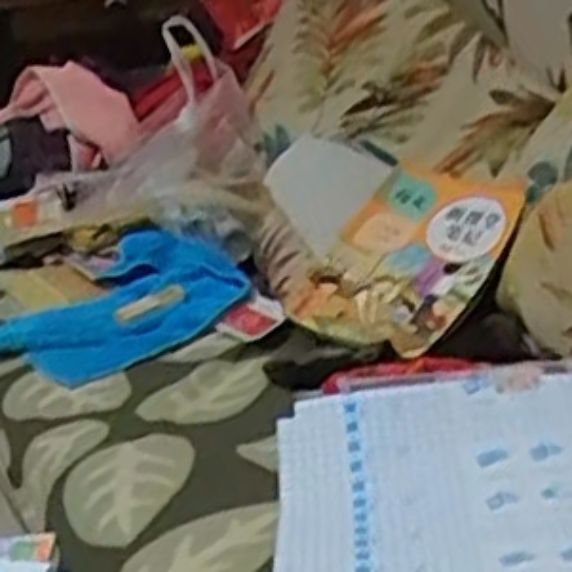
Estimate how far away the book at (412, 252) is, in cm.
129.1
